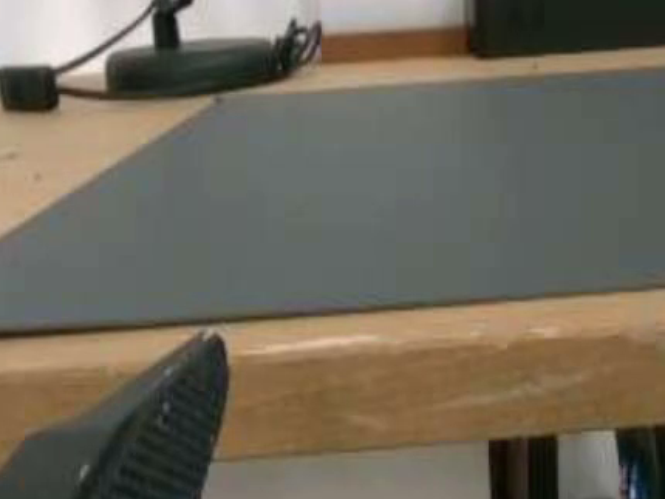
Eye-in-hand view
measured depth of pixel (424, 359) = 19 cm
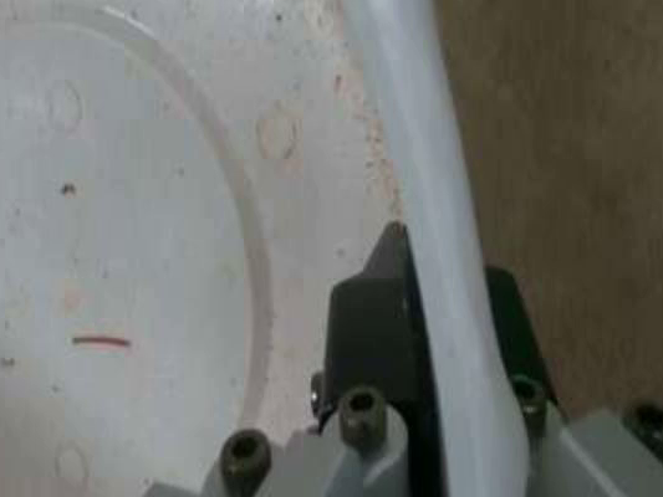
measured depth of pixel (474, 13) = 68 cm
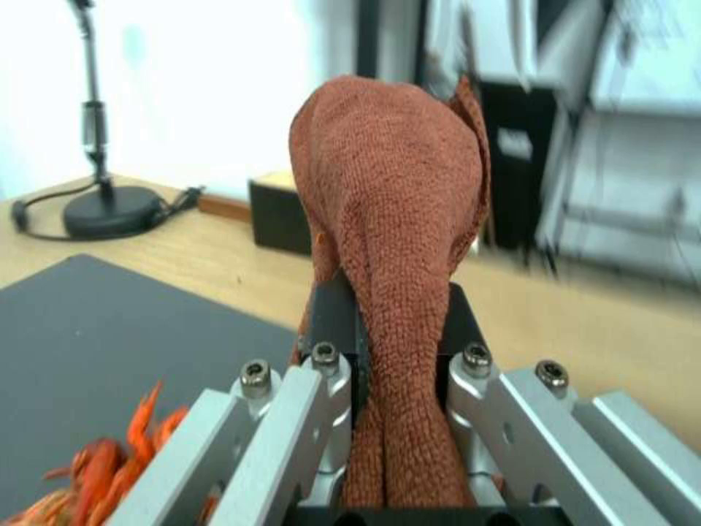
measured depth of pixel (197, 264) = 52 cm
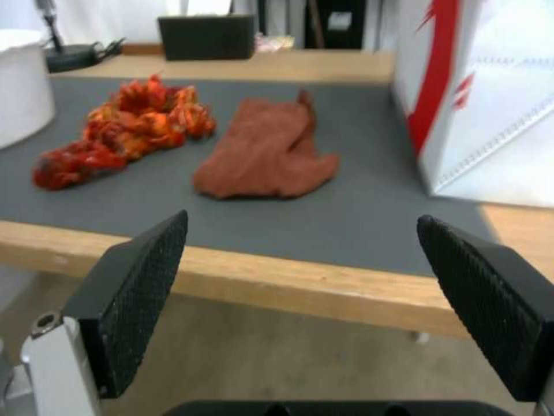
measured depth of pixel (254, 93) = 53 cm
